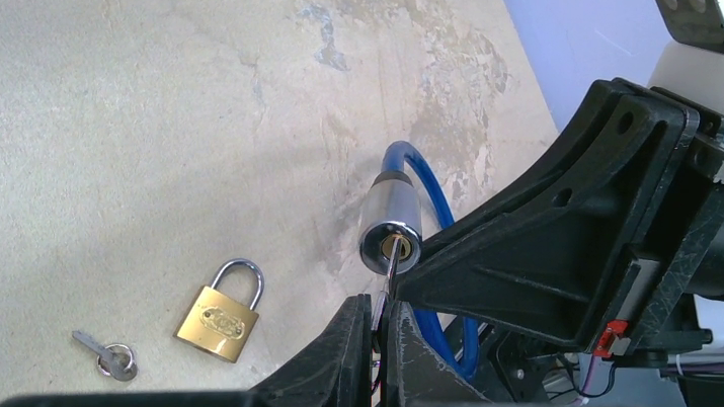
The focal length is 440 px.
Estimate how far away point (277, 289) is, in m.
0.281
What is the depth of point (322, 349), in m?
0.096
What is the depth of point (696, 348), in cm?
34.6
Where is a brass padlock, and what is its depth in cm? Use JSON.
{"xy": [216, 327], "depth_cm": 23.9}
